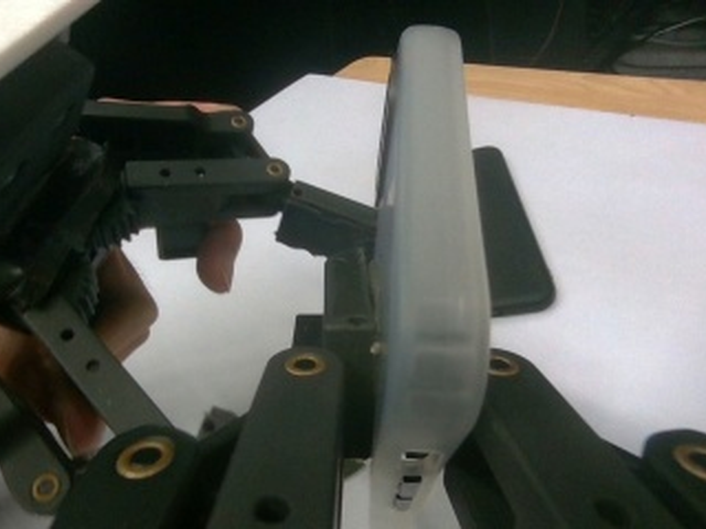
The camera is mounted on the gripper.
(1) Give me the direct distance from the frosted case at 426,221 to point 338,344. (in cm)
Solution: 2.7
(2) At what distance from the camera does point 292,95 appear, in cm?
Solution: 58.6
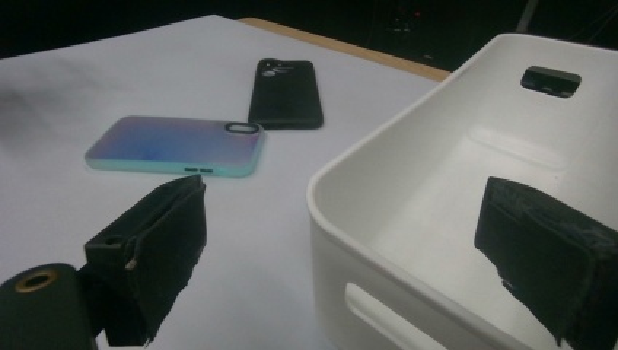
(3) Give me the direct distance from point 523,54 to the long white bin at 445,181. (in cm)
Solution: 12.7
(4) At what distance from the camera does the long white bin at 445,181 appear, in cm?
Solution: 26.1
